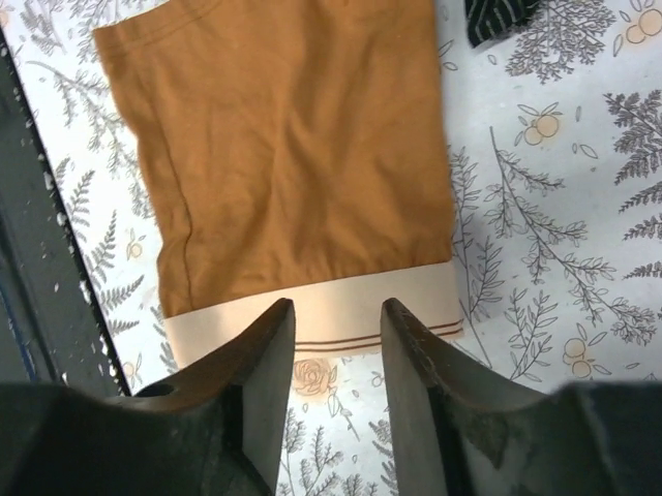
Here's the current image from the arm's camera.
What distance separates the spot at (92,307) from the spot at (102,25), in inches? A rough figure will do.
7 inches
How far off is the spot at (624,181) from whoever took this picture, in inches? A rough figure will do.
8 inches
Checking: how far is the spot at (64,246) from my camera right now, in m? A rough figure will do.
0.28 metres
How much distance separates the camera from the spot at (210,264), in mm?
238 millimetres
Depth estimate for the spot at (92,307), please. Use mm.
277 millimetres
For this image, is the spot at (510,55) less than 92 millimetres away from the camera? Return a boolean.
False
